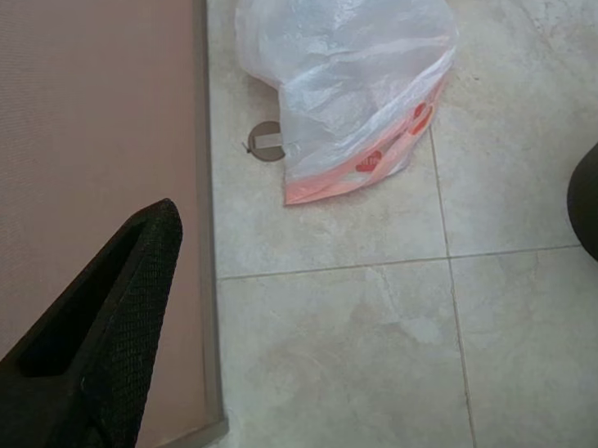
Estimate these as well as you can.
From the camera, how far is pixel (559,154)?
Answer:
Maybe 0.703 m.
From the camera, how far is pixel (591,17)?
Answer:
Maybe 0.760 m.
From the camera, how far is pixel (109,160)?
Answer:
Maybe 0.470 m.
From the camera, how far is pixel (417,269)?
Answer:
Maybe 0.671 m.
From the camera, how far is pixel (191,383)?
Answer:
Maybe 0.557 m.
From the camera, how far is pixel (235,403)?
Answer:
Maybe 0.632 m.
